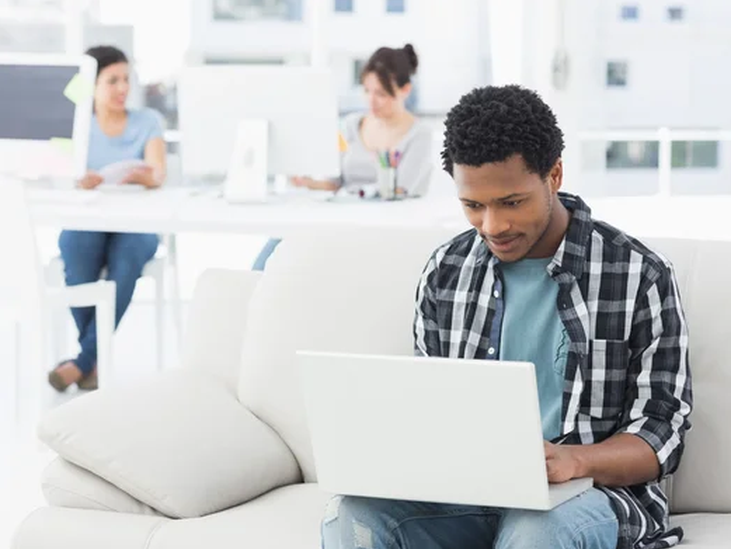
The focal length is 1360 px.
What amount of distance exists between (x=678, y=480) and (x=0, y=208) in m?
2.32

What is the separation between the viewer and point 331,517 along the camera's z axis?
185 cm

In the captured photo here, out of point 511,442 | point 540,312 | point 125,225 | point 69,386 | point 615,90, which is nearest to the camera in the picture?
point 511,442

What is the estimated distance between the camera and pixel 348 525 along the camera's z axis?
1.82 m

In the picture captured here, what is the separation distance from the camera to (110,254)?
15.9 ft

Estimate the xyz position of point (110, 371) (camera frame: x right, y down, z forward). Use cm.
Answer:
(-77, 29, 411)

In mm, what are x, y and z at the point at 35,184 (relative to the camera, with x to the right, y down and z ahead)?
(-1381, -376, 5724)

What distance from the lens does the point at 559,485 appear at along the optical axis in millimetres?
1783

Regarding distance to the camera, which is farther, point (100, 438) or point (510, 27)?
point (510, 27)

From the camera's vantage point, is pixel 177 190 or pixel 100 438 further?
pixel 177 190

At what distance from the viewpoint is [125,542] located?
2.06 meters

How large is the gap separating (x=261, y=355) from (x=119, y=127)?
2.81m

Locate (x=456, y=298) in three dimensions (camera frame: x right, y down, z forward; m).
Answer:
(0.14, 0.04, 2.09)

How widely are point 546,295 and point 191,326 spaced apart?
31.0 inches

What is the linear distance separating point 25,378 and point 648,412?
3501 millimetres

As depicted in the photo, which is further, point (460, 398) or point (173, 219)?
point (173, 219)

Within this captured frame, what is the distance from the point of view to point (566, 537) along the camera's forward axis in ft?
5.65

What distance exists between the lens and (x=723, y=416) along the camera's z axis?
6.93 ft

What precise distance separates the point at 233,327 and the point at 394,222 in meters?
1.46

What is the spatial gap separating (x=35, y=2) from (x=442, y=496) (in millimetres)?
5134

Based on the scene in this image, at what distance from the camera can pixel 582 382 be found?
1949 millimetres

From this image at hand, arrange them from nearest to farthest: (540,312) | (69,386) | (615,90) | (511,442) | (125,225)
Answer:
(511,442), (540,312), (125,225), (69,386), (615,90)

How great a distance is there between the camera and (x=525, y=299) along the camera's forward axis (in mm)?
2036
